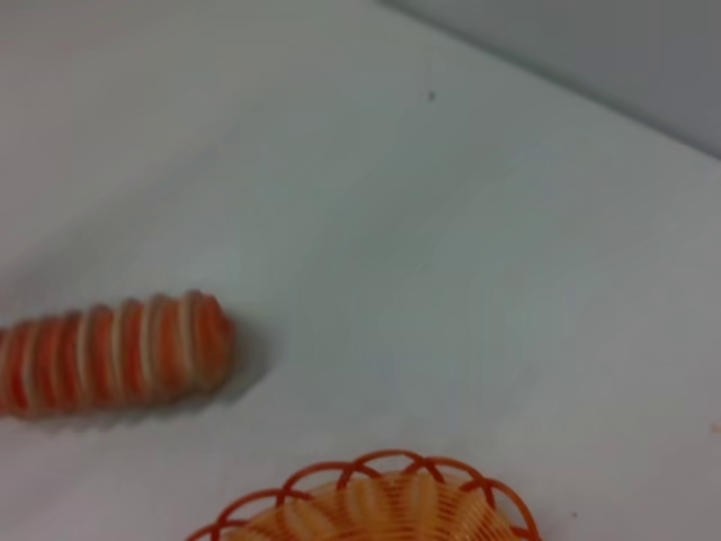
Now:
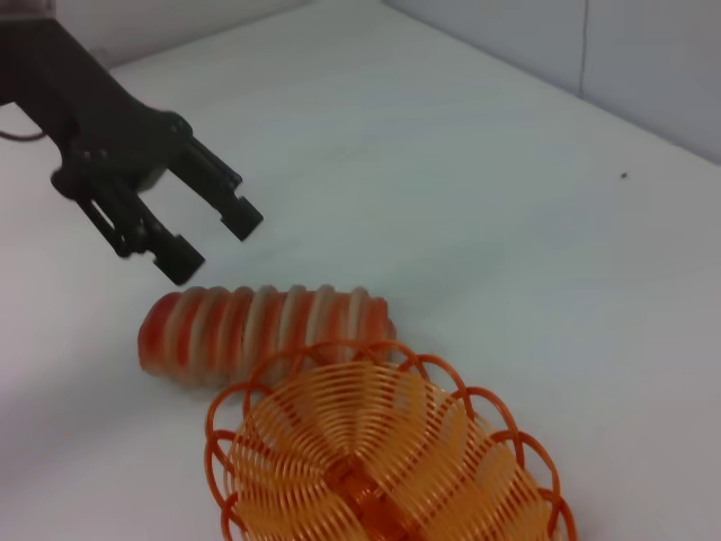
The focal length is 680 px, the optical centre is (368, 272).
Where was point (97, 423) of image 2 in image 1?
out of view
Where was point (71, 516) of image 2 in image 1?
out of view
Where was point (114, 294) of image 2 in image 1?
out of view
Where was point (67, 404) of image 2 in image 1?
out of view
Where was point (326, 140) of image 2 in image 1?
[126, 119]
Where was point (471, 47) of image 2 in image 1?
out of view
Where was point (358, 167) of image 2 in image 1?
[168, 149]
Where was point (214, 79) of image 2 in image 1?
out of view
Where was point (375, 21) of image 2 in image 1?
out of view
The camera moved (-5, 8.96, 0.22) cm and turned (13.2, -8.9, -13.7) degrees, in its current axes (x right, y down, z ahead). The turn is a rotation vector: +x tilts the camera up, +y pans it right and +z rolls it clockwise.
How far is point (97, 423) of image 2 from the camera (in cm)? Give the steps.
Same point in image 1: out of view, so can't triangulate
Estimated depth ≈ 38.4 cm
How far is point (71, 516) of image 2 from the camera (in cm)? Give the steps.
Same point in image 1: out of view, so can't triangulate
Estimated depth ≈ 34.1 cm
